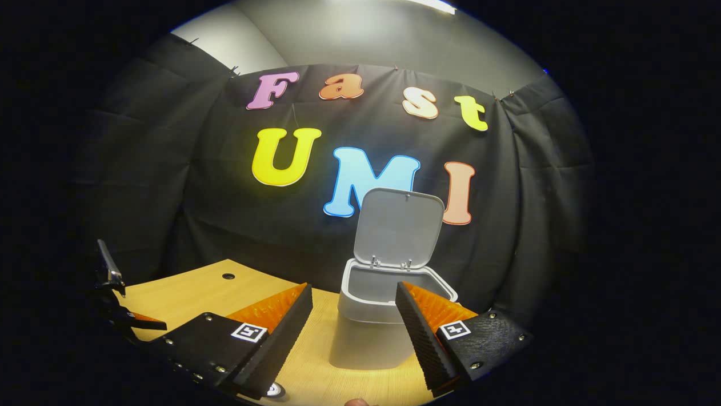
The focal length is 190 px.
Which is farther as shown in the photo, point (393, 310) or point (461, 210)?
point (461, 210)

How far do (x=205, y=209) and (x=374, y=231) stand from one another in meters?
0.852

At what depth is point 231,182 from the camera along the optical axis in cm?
68.1

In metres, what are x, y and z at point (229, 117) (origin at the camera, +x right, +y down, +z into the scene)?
(-0.689, -0.525, 0.673)

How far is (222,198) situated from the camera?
68.0 centimetres

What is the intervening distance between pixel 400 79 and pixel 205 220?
1.297m

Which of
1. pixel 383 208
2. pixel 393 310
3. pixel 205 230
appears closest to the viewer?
pixel 393 310

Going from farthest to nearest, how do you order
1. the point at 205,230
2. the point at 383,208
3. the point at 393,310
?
the point at 205,230
the point at 383,208
the point at 393,310

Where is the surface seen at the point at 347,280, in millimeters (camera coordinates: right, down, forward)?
(-22, 150, 285)

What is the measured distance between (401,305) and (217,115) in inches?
46.90

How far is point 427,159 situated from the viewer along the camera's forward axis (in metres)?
0.693

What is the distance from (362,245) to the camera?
405 mm

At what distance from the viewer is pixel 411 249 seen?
0.410m

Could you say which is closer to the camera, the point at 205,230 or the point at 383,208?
the point at 383,208

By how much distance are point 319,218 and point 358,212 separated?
15.4cm

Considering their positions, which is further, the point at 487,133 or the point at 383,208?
the point at 487,133

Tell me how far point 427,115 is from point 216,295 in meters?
1.175

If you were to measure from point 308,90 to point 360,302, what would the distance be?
0.954 meters

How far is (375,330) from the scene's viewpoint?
0.214m

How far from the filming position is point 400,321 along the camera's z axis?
0.212 meters

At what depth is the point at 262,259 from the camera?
0.682 metres

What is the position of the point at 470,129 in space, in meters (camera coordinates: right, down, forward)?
(0.542, -0.410, 0.706)

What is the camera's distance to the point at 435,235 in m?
0.407
